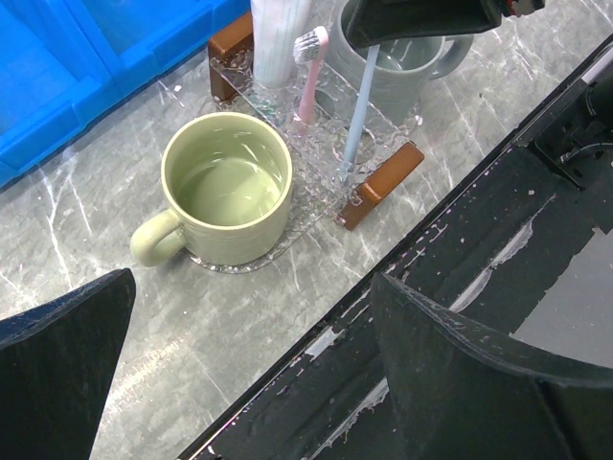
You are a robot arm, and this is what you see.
### How far is the spot at x=509, y=325 located from the spot at x=601, y=162 in inches?
8

### Determine whether the spot at x=601, y=162 is positioned at a distance of less than 40 inches from the camera.
Yep

### Seen from the camera, which is farther off, the spot at x=93, y=301 or the spot at x=509, y=325?
spot at x=509, y=325

### Of the spot at x=225, y=331 and the spot at x=465, y=108, which one is farther from the camera?
spot at x=465, y=108

### Can you tell how far the spot at x=73, y=201 is from the camera in inches?
14

